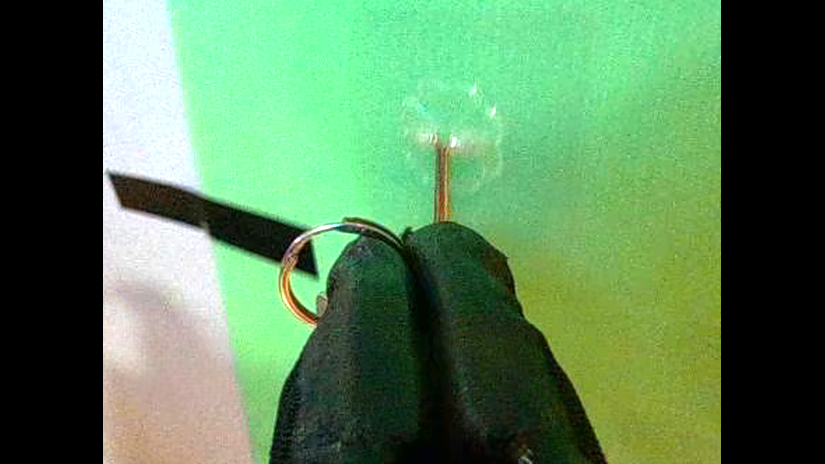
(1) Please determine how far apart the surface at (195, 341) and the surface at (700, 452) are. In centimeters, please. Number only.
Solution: 18.5
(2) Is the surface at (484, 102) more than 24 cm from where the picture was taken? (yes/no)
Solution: No
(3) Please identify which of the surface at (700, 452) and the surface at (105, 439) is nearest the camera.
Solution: surface at (700, 452)
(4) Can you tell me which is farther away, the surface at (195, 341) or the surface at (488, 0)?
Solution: surface at (195, 341)
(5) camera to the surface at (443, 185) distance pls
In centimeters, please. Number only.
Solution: 12.3
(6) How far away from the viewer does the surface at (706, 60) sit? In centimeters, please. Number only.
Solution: 9.1
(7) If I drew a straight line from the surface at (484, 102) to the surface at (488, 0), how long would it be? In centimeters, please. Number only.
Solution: 1.9
